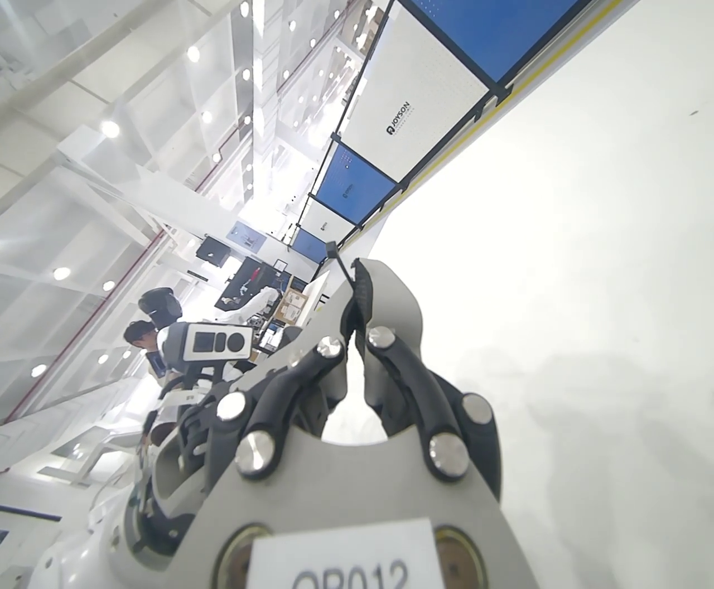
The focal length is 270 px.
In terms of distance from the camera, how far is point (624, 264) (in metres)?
0.152

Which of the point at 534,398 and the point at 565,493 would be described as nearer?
the point at 565,493

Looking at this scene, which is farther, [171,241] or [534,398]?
[171,241]

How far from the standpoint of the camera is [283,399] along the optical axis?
3.07 inches

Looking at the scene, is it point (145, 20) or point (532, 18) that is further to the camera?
point (145, 20)

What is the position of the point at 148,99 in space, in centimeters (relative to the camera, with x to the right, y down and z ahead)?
(-372.7, -319.2, 430.9)

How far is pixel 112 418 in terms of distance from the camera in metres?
5.343

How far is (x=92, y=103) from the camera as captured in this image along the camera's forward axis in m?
3.590

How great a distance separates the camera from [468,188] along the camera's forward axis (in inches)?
14.87

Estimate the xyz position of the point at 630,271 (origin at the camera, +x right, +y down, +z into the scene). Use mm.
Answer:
(158, -6, 148)

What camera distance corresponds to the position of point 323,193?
3.823 metres

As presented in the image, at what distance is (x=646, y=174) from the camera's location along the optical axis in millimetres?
165

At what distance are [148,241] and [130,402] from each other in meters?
3.579

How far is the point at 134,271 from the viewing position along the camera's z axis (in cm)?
543.8

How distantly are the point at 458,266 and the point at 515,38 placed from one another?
7.595 feet

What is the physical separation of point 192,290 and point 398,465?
6.957m

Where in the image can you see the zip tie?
[341, 265]

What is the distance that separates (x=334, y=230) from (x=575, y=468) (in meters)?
4.516
